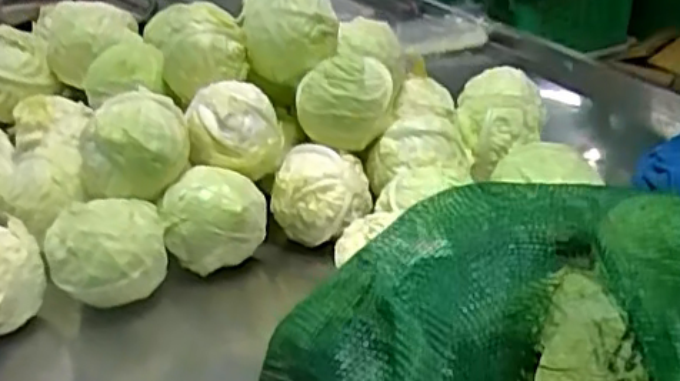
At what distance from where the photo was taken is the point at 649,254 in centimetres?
74.5

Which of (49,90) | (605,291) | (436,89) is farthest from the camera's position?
(49,90)

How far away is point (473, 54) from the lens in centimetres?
224.8

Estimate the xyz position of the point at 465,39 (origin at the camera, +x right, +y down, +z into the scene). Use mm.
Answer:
(337, -408, 2192)

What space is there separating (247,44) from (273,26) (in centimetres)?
6.9

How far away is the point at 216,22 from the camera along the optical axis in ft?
4.125

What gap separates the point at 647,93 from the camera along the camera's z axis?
5.592 feet

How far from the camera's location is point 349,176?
3.450 ft

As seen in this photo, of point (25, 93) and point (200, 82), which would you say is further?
point (25, 93)

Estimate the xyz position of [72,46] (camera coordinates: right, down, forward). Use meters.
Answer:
(-0.488, -0.262, 1.494)

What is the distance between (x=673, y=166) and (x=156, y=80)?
2.483ft

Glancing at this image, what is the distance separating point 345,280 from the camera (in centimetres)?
64.4

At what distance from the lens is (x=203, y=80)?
1227mm

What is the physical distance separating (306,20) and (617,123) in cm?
92.6

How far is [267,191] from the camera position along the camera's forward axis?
1.068 metres

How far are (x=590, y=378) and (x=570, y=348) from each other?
2.7 centimetres

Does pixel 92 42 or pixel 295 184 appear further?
pixel 92 42

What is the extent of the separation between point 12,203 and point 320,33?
50.0cm

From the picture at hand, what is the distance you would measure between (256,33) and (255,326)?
18.29 inches

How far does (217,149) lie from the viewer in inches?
41.99

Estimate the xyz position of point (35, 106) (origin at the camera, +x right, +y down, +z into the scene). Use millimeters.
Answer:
(-527, -145, 1414)

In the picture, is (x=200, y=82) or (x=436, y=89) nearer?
(x=200, y=82)

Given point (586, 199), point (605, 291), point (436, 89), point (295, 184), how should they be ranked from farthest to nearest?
point (436, 89), point (295, 184), point (586, 199), point (605, 291)
